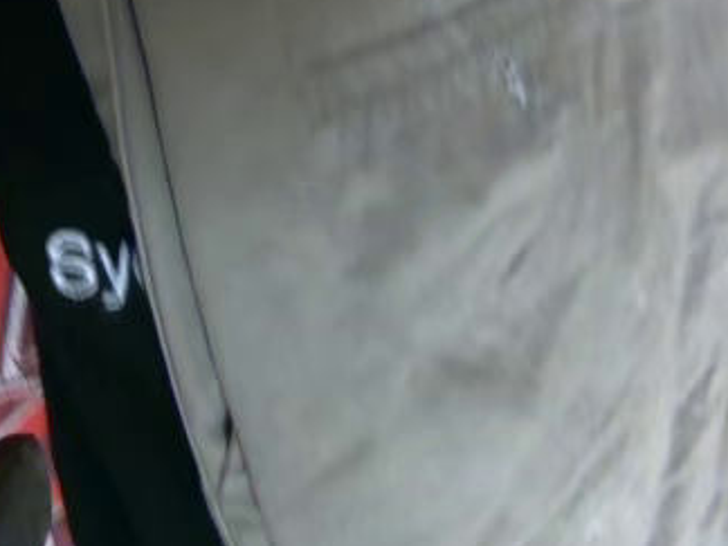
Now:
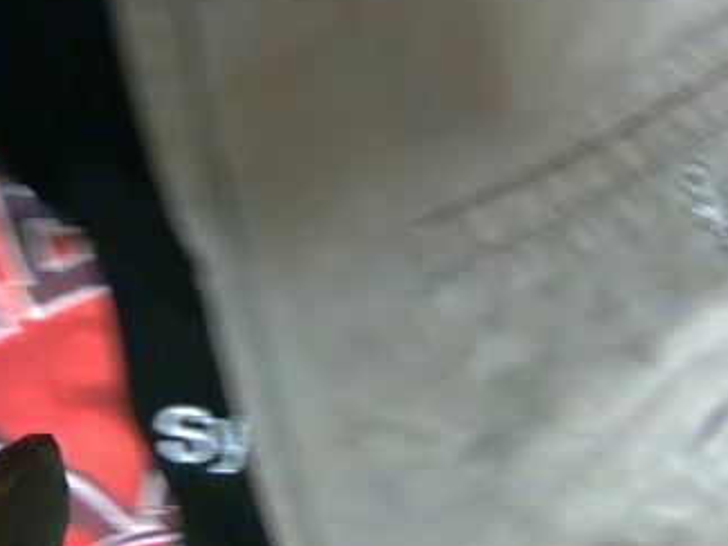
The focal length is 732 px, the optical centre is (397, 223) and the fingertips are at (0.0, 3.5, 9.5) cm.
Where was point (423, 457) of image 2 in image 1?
[311, 276]
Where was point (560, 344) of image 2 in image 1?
[414, 186]
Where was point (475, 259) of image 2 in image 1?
[347, 108]
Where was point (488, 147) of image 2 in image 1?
[357, 11]
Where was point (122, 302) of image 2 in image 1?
out of view
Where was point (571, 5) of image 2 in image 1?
out of view
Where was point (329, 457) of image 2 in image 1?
[228, 277]
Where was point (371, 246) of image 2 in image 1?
[268, 84]
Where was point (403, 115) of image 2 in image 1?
out of view
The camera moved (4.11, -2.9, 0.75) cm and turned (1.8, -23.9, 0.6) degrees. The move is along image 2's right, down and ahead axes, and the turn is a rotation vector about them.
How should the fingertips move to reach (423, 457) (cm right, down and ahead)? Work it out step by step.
In image 1: (311, 276)
Lens distortion: small
Corrected for the turn = (311, 276) rotated by (-1.8, 23.9, -0.6) degrees = (625, 301)
Parallax in x = 625 - 423 = 202 px
Pixels from centre = 625 - 397 = 228 px
Depth = (focal length * move right - pixels from centre * move ahead) / parallax = (732 * 4.11 - 228 * 0.75) / 202 = (3008.52 - 171) / 202 = 2837.52 / 202 = 14.0 cm
Right of the camera = (x - centre x) * depth / focal length = (423 - 397) * 14.0 / 732 = 0.5 cm
Down from the camera = (y - centre y) * depth / focal length = (457 - 223) * 14.0 / 732 = 4.5 cm
Offset = (right, down, depth) - fingertips = (0.5, 4.5, 14.0) - (0.0, 3.5, 9.5) = (0.5, 1.0, 4.5) cm
Would the fingertips close on that exact spot? no
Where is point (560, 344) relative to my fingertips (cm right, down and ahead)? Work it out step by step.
In image 1: (414, 186)
Lens distortion: small
Corrected for the turn = (414, 186) rotated by (-1.8, 23.9, -0.6) degrees = (741, 205)
Parallax in x = 741 - 560 = 181 px
Pixels from centre = 741 - 397 = 344 px
Depth = (focal length * move right - pixels from centre * move ahead) / parallax = (732 * 4.11 - 344 * 0.75) / 181 = (3008.52 - 258) / 181 = 2750.52 / 181 = 15.2 cm
Right of the camera = (x - centre x) * depth / focal length = (560 - 397) * 15.2 / 732 = 3.4 cm
Down from the camera = (y - centre y) * depth / focal length = (344 - 223) * 15.2 / 732 = 2.5 cm
Offset = (right, down, depth) - fingertips = (3.4, 2.5, 15.2) - (0.0, 3.5, 9.5) = (3.4, -1.0, 5.7) cm
Would the fingertips close on that exact spot? no
